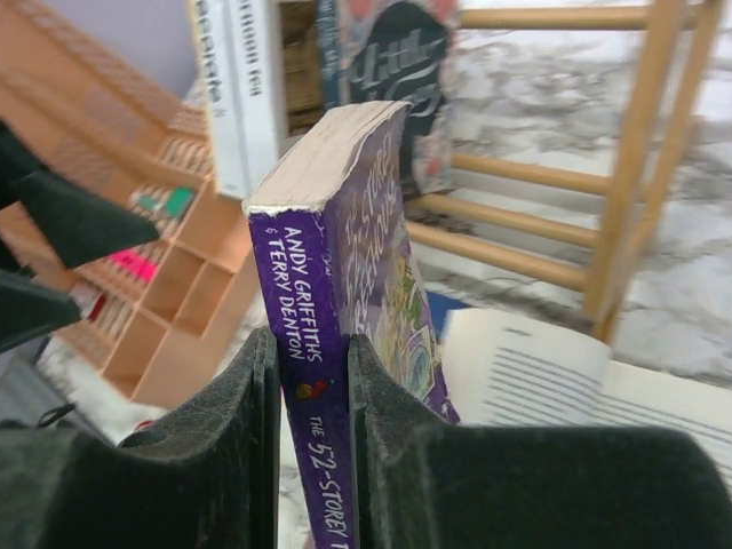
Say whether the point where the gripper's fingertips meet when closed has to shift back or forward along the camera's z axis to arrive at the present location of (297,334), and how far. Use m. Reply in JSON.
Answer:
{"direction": "back", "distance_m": 0.024}

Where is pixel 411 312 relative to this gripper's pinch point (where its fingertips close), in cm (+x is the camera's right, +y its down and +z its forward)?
(3.3, -0.4, 5.3)

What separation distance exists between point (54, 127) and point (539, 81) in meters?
0.59

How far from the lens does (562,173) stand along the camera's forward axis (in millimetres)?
415

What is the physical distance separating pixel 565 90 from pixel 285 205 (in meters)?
0.46

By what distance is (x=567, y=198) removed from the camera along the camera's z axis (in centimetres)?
44.9

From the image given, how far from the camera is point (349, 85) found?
356mm

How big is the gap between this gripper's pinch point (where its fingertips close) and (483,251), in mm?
240

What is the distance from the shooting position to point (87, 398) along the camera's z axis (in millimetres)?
633

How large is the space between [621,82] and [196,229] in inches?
17.65

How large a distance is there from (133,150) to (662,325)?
604 millimetres

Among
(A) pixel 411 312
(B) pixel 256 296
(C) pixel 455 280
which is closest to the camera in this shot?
(A) pixel 411 312

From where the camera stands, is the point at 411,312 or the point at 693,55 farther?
the point at 693,55

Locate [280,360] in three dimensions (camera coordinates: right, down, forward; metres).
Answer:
(-0.022, 0.022, 0.127)

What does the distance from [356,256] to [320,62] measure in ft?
0.85

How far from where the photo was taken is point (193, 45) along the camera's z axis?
83.2cm

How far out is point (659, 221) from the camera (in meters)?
0.41

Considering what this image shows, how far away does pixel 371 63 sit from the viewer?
365 mm

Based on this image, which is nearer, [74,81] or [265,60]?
[265,60]

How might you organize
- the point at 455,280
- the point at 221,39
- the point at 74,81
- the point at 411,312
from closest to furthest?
the point at 411,312
the point at 221,39
the point at 455,280
the point at 74,81

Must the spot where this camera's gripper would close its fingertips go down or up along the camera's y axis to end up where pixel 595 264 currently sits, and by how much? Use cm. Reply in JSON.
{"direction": "up", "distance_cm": 2.5}

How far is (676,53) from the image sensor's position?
0.23m

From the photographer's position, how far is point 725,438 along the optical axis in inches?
12.19

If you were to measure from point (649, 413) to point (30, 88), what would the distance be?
2.323 feet

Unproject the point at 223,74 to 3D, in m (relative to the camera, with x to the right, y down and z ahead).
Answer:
(-0.111, -0.154, 0.378)

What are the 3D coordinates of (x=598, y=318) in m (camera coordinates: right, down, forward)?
(0.137, 0.026, 0.300)

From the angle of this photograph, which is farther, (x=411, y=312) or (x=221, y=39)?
(x=221, y=39)
